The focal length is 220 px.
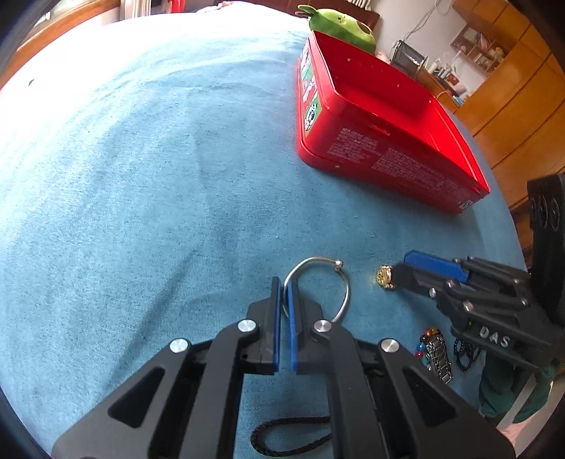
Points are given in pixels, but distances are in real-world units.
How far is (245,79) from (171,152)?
13.9 centimetres

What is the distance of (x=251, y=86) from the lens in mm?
200

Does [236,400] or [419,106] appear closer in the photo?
[236,400]

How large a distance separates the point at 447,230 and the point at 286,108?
23.8 cm

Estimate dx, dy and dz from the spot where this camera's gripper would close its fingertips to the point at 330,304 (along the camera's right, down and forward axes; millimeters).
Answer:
(30, 12, 5)

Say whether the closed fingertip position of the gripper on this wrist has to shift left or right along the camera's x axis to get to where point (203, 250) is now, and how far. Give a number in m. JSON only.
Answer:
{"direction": "left", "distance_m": 0.048}

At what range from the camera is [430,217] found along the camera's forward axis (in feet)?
0.698

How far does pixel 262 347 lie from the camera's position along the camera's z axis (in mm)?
73

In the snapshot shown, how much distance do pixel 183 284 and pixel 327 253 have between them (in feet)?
0.313

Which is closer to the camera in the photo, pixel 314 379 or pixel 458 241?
pixel 314 379

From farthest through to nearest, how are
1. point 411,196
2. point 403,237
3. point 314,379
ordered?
1. point 411,196
2. point 403,237
3. point 314,379

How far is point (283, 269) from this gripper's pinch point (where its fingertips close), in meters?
0.013

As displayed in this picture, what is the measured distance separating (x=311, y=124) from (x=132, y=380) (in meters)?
0.184

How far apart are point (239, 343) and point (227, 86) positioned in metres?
0.236

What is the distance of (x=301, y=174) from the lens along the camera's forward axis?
0.169m

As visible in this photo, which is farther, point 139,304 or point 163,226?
point 163,226

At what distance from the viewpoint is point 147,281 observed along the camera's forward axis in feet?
0.341

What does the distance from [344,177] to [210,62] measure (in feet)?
0.749

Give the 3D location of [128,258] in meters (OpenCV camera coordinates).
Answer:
(-0.093, 0.015, 0.104)

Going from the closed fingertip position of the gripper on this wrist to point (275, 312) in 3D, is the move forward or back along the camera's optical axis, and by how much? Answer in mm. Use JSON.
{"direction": "back", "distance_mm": 40}

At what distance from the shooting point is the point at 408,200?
207 mm

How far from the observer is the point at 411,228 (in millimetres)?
191

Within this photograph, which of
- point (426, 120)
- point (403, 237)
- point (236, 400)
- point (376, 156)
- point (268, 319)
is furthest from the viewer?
point (426, 120)

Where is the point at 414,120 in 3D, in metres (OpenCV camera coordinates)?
(0.249, -0.217, 0.323)

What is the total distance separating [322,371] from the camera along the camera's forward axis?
0.218 ft

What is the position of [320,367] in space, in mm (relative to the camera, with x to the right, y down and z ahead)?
(13, 48, 67)

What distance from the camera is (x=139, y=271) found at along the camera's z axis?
10.4 centimetres
